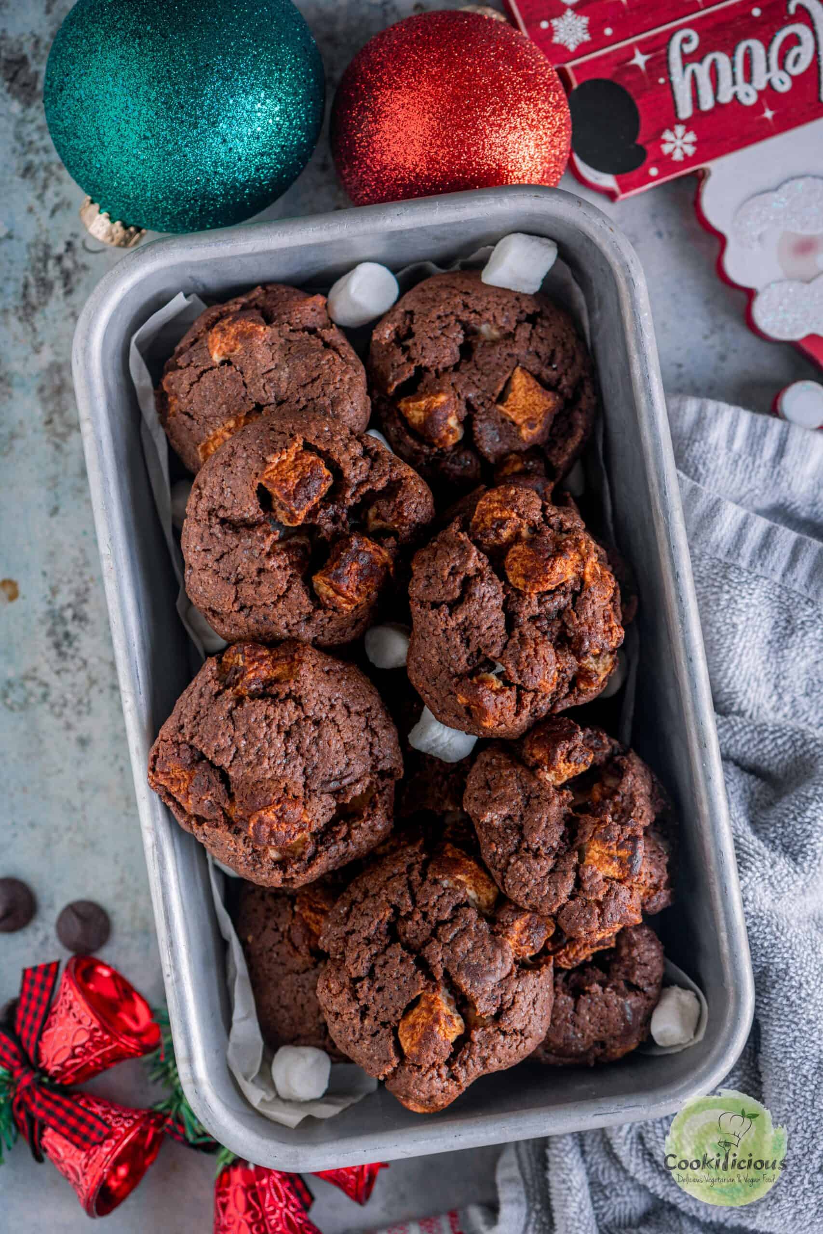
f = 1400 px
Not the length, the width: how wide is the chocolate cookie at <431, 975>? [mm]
roughly 59 mm
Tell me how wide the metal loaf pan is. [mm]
roughly 144 mm
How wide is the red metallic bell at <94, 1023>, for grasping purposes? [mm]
roughly 35 mm
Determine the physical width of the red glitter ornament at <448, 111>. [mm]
roughly 59 mm
